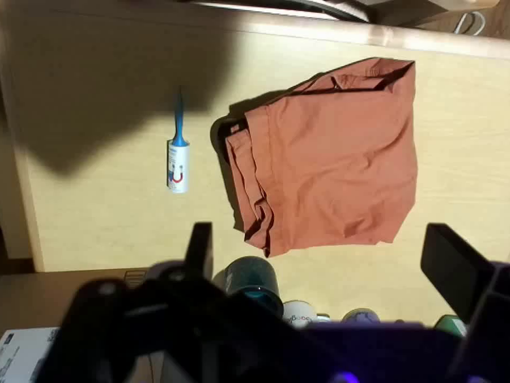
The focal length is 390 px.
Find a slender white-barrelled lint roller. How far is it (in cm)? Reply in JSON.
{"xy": [178, 159], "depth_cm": 61.3}
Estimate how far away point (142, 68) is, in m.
0.557
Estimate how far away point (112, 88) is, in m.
0.569
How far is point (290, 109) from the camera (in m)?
0.527
